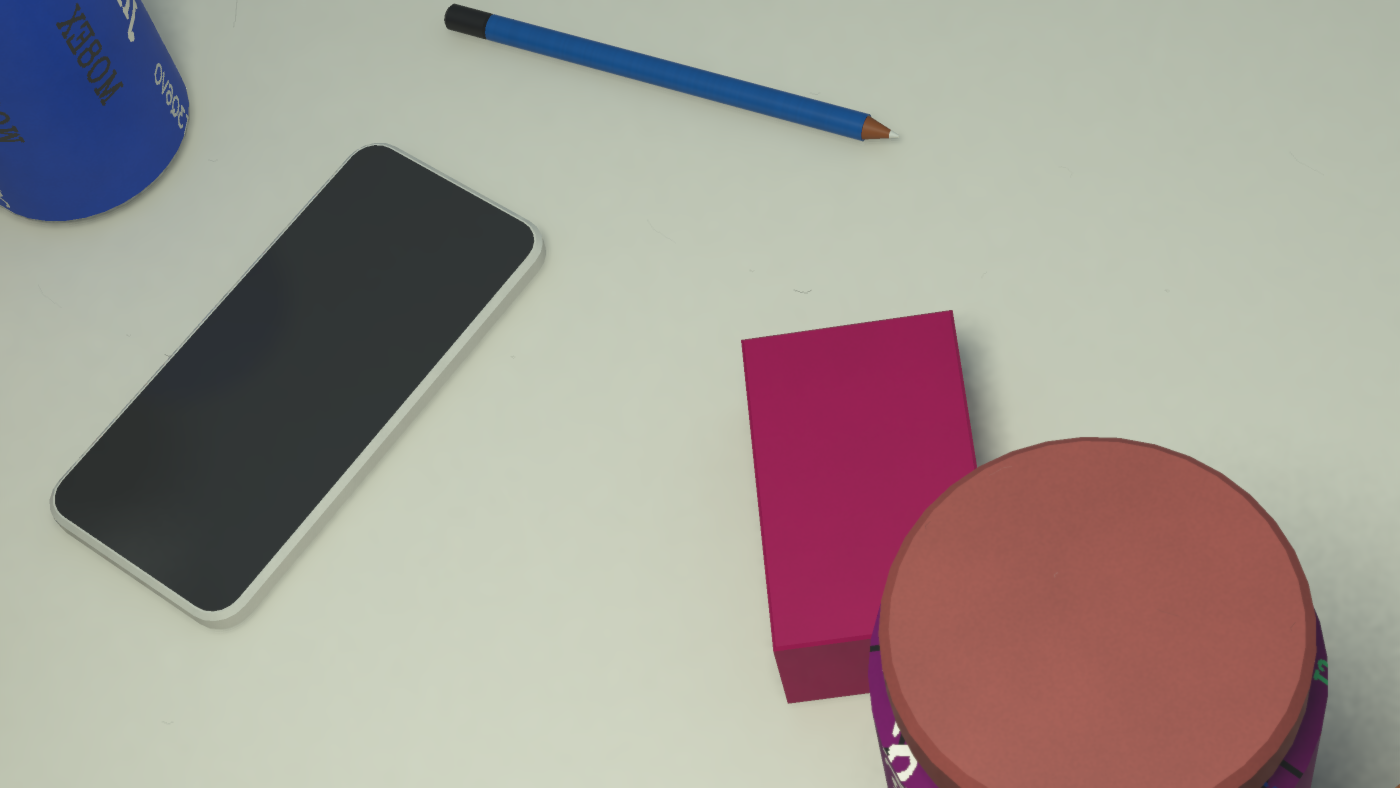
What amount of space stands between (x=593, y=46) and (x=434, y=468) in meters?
0.137

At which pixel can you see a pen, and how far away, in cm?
(666,74), 71.1 cm

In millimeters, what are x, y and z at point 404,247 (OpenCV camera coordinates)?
(-82, -41, 692)

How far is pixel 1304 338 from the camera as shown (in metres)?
0.648

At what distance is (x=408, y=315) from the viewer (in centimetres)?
68.1

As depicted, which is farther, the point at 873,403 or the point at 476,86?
the point at 476,86

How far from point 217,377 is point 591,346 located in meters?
0.102

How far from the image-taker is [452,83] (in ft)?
2.392

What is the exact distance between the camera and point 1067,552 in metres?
0.458

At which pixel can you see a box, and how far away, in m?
(847, 478), 0.608 m

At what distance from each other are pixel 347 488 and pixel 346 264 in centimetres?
6.9

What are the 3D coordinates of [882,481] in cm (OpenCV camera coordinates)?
(4.4, 2.1, 60.7)

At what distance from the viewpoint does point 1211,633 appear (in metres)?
0.446

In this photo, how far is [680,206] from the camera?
696 mm

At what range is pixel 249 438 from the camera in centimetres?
66.8

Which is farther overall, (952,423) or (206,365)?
(206,365)

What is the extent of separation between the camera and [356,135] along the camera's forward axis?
72.4cm

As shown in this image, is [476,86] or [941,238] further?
[476,86]

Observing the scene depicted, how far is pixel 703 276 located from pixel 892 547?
119mm
